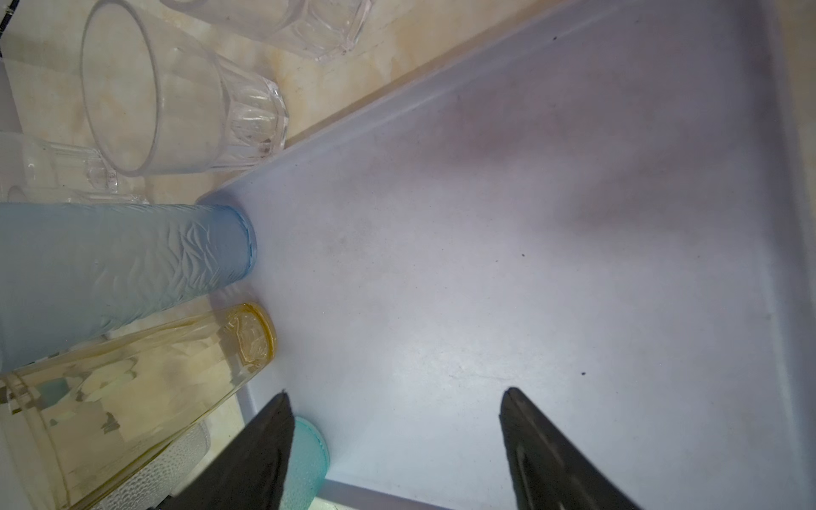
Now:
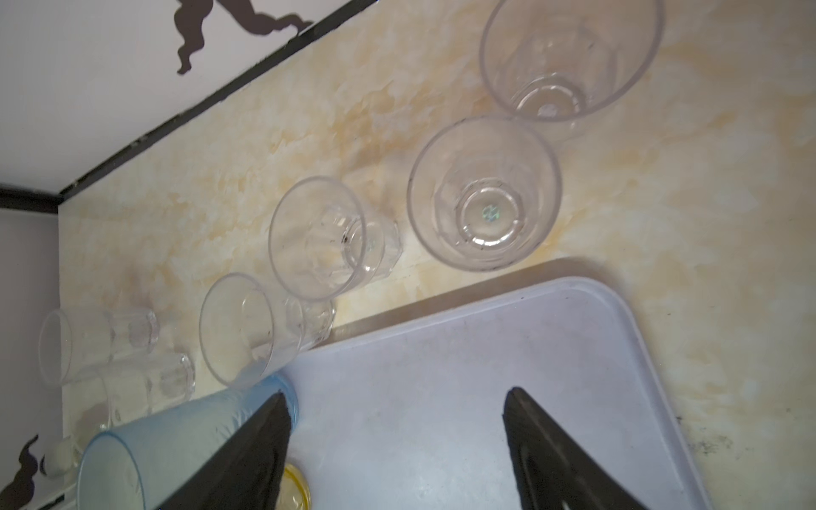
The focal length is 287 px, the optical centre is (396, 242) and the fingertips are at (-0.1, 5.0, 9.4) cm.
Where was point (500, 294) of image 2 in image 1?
[511, 31]
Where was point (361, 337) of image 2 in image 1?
[315, 138]
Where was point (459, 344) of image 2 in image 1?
[451, 136]
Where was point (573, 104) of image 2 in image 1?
out of view
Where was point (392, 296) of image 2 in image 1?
[359, 80]
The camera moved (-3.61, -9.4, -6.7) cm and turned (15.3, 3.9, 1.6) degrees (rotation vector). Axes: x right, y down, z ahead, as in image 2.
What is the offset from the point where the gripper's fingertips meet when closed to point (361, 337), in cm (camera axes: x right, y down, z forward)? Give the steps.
Same point in image 1: (315, 138)
Lens distortion: small, but non-square pixels can throw off triangulation
Depth by eye ≈ 26.8 cm
Right of the camera ≈ -3.2 cm
Down from the camera ≈ 8.3 cm
Offset = (right, down, depth) − fingertips = (-3.2, 8.3, 26.8) − (-0.1, 5.0, 9.4) = (-3.1, 3.3, 17.4) cm
Between the fingers? no
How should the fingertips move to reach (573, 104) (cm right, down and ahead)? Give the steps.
Same point in image 1: out of view, so can't triangulate
Depth by eye ≈ 22.4 cm
Right of the camera ≈ 13.9 cm
Down from the camera ≈ -10.1 cm
Offset = (right, down, depth) − fingertips = (13.9, -10.1, 22.4) − (-0.1, 5.0, 9.4) = (14.0, -15.1, 13.0) cm
Between the fingers? no
